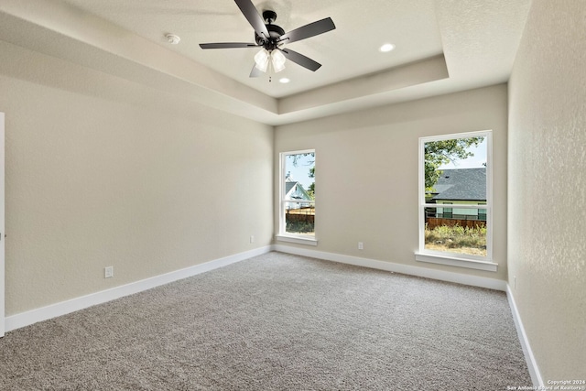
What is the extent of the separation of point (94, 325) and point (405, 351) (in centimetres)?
283

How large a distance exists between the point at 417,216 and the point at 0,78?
197 inches

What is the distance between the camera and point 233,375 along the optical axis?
189 centimetres

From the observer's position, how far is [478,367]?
1977 mm

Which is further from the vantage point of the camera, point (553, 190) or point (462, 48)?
point (462, 48)

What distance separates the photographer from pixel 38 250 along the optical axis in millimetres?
2699

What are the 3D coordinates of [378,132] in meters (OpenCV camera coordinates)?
(1.39, -1.03, 4.41)

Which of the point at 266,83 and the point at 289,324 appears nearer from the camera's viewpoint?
the point at 289,324

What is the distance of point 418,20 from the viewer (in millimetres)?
2594

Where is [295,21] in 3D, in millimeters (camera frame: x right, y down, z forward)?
(22, -1690, 2641)

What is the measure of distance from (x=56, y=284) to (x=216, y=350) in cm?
195

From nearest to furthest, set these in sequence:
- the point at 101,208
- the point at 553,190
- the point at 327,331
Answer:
the point at 553,190 < the point at 327,331 < the point at 101,208

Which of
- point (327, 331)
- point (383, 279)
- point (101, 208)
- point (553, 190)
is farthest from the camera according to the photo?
point (383, 279)

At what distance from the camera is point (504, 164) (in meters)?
3.44

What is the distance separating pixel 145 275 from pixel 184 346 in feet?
5.54

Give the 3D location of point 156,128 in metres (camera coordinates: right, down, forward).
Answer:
(-1.86, -0.91, 3.68)

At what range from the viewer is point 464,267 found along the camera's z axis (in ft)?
12.2

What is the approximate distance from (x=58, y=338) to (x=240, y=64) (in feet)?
11.3

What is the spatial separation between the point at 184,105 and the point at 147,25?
1.38 m

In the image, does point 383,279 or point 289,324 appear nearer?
point 289,324

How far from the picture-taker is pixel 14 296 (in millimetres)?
2541

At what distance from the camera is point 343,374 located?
1.91 meters

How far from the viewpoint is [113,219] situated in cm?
325
